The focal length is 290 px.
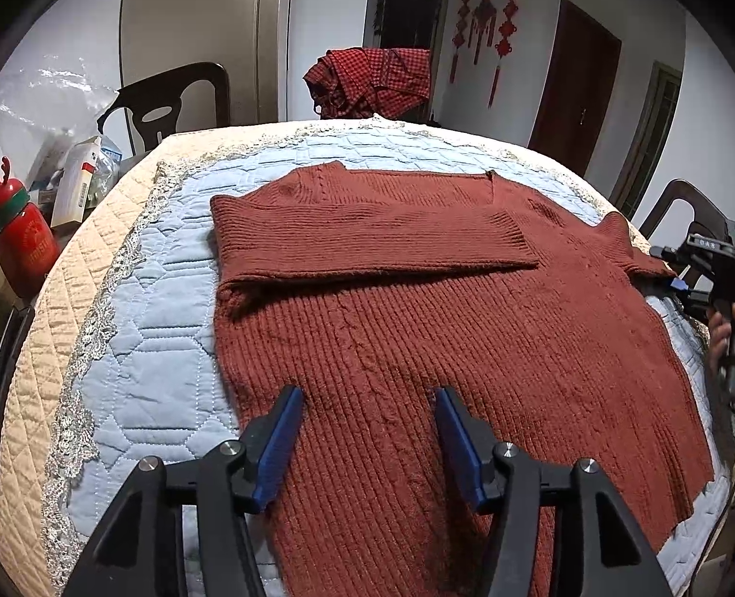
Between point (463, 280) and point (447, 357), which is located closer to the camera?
point (447, 357)

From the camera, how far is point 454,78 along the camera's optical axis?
270.9cm

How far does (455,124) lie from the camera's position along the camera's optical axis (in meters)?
2.935

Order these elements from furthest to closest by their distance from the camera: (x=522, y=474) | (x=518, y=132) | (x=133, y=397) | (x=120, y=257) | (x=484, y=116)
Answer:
(x=484, y=116), (x=518, y=132), (x=120, y=257), (x=133, y=397), (x=522, y=474)

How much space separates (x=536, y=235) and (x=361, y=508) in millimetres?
263

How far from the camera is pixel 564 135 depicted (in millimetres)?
2030

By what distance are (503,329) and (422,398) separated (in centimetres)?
7.0

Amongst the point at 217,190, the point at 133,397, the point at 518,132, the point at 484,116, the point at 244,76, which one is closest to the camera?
the point at 133,397

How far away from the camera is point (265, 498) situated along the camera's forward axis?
6.2 centimetres

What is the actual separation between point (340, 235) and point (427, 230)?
0.212 feet

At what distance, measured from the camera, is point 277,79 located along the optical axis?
0.813m

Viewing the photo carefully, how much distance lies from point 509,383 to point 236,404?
0.133 meters

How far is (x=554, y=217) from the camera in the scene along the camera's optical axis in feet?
0.899

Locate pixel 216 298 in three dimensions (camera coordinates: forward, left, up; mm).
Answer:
(146, 82, 1)

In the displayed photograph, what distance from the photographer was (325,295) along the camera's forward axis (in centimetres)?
16.4

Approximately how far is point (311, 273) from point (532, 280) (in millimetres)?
159

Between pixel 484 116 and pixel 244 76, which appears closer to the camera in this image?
pixel 244 76

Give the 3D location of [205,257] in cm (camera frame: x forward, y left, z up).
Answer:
(19.2, 11.9, 3.2)

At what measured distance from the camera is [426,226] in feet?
0.703

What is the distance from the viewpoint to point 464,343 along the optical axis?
148mm

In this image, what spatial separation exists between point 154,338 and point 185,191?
0.673 feet

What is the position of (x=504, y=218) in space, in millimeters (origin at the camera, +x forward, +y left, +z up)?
(236, -121, 72)

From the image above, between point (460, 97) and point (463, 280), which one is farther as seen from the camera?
point (460, 97)
